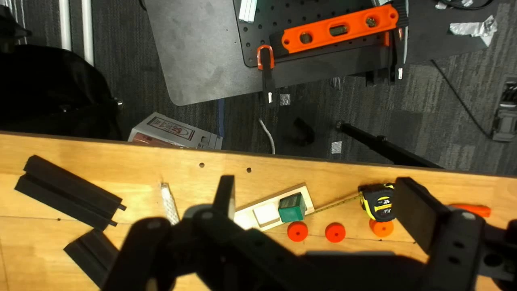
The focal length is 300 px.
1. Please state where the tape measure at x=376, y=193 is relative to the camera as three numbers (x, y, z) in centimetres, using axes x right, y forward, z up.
(19.5, 49.5, -7.7)
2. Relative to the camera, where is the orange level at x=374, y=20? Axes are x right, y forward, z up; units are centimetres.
(19.3, 50.1, 21.4)
